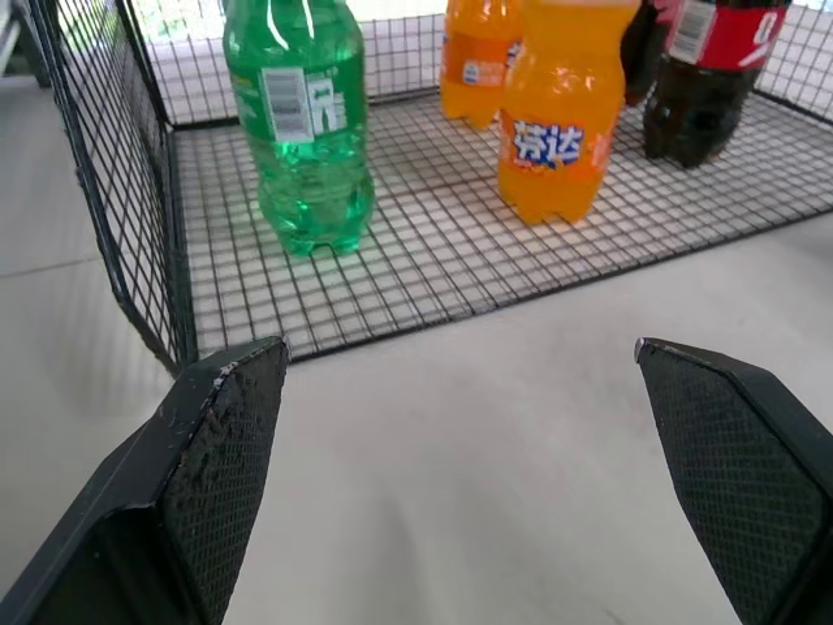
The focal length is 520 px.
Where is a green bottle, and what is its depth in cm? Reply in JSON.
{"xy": [293, 51], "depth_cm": 21.5}
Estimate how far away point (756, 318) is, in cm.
25.0
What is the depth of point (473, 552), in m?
0.171
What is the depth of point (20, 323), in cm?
24.5
